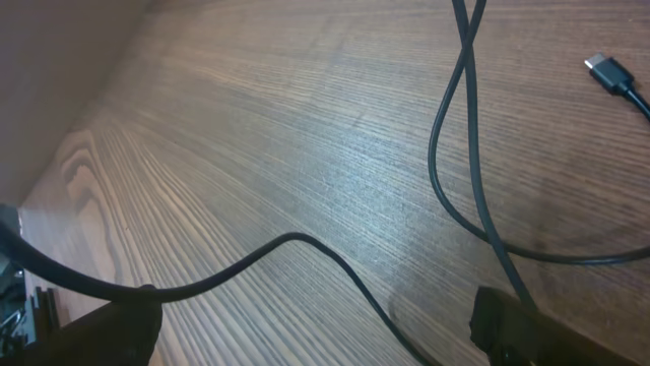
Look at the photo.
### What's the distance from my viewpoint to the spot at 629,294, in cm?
13.1 cm.

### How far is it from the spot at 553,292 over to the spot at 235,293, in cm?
20.3 cm.

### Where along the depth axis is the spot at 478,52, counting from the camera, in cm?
21.2 cm.

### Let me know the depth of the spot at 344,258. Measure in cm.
21.0 cm.

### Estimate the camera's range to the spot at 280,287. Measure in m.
0.230 m.

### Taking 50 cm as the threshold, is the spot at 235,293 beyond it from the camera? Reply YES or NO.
NO.

